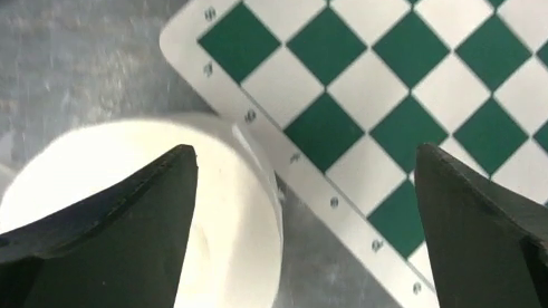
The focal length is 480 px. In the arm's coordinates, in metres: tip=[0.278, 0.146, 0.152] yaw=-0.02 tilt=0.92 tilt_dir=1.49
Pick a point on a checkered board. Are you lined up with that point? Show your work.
Checkered board: pixel (509, 19)
Where the gripper would land if lowered straight down: (290, 134)
Offset right in the image ≈ 0.138 m
Offset up in the image ≈ 0.072 m
Image right, in the arm's axes = (cos(yaw), sin(yaw)) = (cos(-0.02), sin(-0.02)) = (1.000, -0.020)
Image up, in the arm's axes = (-sin(yaw), cos(yaw)) = (0.020, 1.000)
Move = offset right × image right + offset up × image up = 0.138 × (1.000, -0.020) + 0.072 × (0.020, 1.000) = (0.139, 0.069) m
New position = tip + move = (0.278, 0.146) + (0.139, 0.069) = (0.417, 0.215) m
Distance to move = √(0.139² + 0.069²) = 0.155 m
Lined up (within 0.02 m)? 0.155 ≥ 0.02, so no
